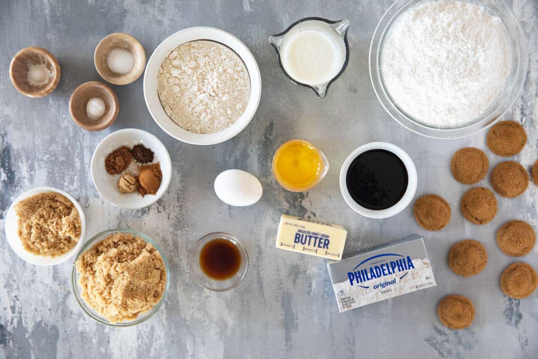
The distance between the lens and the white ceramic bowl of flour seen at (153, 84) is 56.2 centimeters.
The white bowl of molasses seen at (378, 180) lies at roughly 58.2 centimeters from the camera.
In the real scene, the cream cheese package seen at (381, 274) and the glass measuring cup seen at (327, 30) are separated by 30.4 centimeters, point to point.
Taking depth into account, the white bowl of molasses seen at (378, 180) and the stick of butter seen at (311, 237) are 10.9 centimeters apart.
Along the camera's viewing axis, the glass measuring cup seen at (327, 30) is 56.3 centimeters out.
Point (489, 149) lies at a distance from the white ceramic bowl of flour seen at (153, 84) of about 42.7 centimeters.
